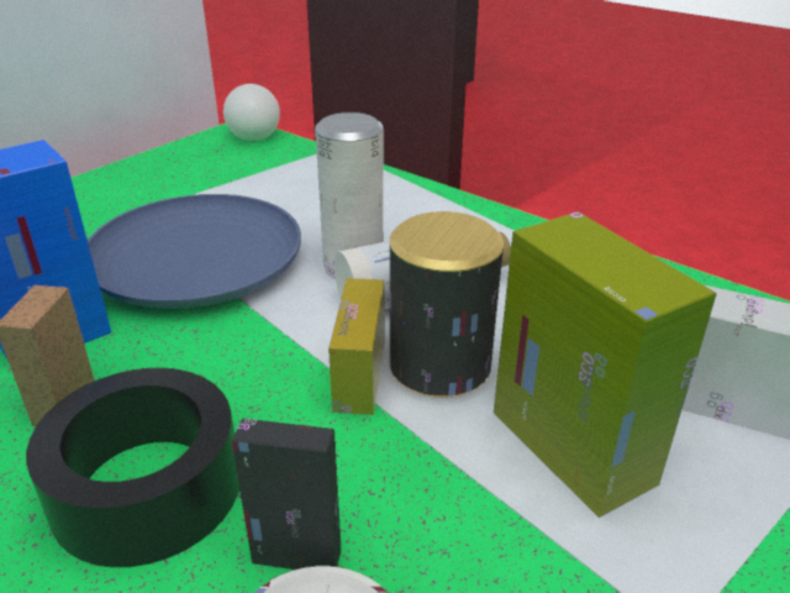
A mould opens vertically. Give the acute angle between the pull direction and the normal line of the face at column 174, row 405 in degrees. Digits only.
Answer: 90
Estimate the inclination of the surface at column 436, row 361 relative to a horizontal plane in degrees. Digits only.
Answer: 90
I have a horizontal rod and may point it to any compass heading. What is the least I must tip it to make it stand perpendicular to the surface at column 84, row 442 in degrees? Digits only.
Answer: 0
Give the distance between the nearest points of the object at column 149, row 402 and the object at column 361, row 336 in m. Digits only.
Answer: 0.069
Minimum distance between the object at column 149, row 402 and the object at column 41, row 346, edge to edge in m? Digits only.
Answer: 0.029
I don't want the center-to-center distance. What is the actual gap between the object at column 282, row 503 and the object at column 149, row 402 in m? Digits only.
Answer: 0.027
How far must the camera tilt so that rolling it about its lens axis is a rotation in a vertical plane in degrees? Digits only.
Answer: 34
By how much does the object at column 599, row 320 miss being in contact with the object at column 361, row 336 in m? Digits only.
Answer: 0.080
